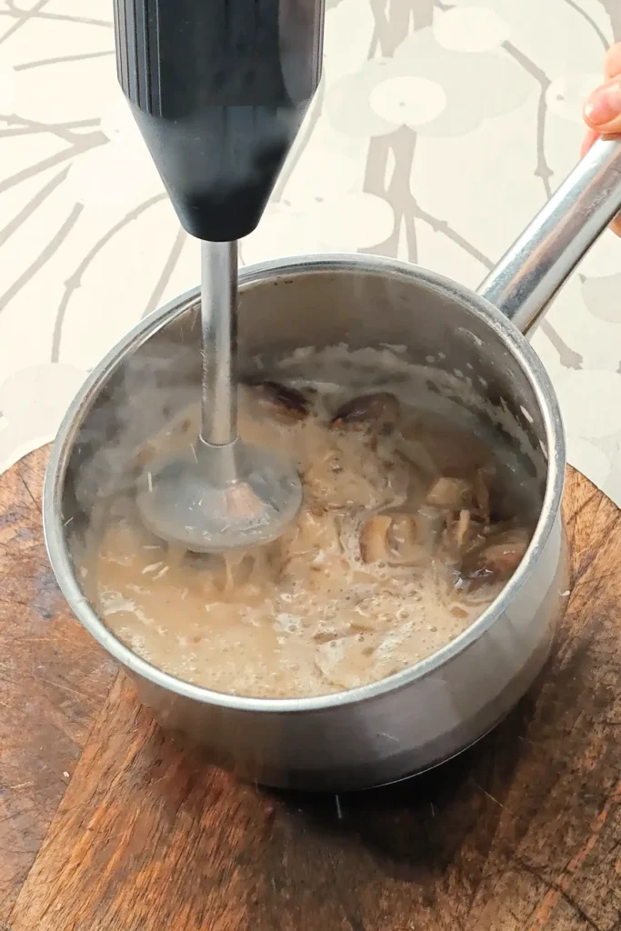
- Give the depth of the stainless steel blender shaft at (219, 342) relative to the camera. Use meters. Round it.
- 0.46 m
